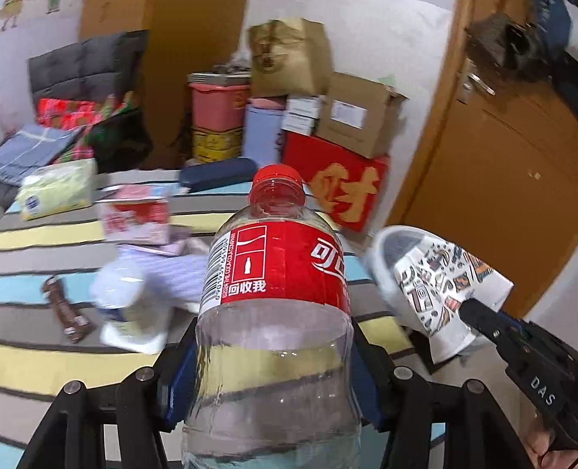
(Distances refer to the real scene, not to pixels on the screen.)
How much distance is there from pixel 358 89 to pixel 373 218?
0.576 metres

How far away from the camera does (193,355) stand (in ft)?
0.276

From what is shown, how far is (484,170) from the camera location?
769 millimetres

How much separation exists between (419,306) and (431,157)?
913 mm

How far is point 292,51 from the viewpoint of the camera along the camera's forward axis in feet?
2.430

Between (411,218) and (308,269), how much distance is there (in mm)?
1056

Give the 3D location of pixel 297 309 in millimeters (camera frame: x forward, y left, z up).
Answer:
(84, -3, -25)

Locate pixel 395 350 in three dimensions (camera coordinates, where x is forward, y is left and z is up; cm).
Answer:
(23.1, -11.0, -11.5)

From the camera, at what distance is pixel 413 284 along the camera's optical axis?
0.171 metres

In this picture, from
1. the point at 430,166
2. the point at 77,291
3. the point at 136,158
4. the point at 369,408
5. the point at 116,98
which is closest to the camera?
the point at 369,408

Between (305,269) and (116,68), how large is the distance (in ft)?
2.837

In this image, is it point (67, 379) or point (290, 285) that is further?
point (67, 379)

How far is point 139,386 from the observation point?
61 mm

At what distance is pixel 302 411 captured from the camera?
0.213 feet

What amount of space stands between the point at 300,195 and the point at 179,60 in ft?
3.465

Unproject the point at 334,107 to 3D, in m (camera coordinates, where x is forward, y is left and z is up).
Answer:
(0.847, -0.165, 0.452)

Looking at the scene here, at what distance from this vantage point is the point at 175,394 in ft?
0.212

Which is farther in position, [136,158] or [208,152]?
[208,152]

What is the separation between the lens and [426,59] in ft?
2.365

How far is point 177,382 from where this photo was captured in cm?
6.8

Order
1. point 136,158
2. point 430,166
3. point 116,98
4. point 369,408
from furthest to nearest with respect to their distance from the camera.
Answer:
point 430,166 > point 136,158 > point 116,98 > point 369,408

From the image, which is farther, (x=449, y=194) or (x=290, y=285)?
(x=449, y=194)

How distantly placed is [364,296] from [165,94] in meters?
1.030
